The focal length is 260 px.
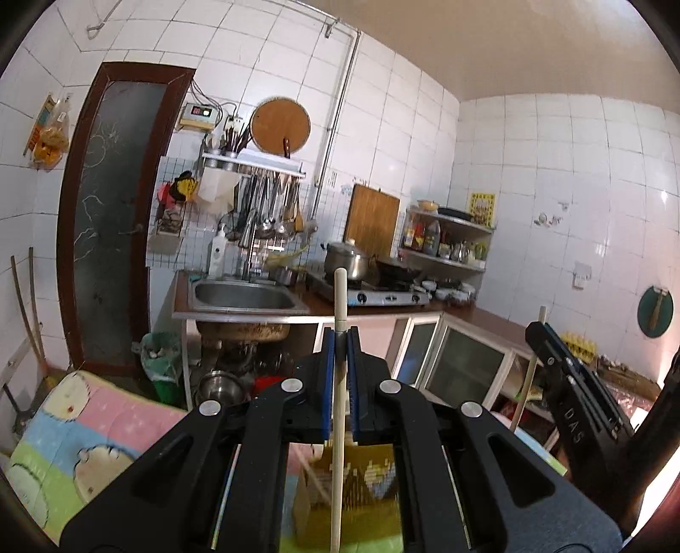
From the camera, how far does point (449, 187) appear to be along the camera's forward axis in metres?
2.262

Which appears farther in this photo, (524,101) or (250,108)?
(524,101)

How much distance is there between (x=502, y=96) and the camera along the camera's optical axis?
169.6 cm

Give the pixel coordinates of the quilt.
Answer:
(63, 425)

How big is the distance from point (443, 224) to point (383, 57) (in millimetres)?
1467

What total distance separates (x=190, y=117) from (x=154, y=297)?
1000 millimetres

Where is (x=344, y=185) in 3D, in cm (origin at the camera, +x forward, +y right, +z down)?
(167.2, 3.2, -56.3)

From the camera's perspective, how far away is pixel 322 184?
1580 millimetres

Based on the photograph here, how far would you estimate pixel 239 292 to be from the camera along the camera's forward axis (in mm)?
1182

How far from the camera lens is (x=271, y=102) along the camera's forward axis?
1.254 m

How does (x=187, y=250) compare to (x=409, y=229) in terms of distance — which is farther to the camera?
(x=409, y=229)

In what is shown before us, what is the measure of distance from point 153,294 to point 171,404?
60.7 centimetres

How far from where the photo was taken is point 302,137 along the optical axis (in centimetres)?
142.3

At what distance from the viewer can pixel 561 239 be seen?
4.556 ft

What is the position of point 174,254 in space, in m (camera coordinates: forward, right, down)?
(1.217, -0.894, -0.090)

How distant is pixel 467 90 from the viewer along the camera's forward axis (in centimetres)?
185.6

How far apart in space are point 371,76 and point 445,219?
124.2cm
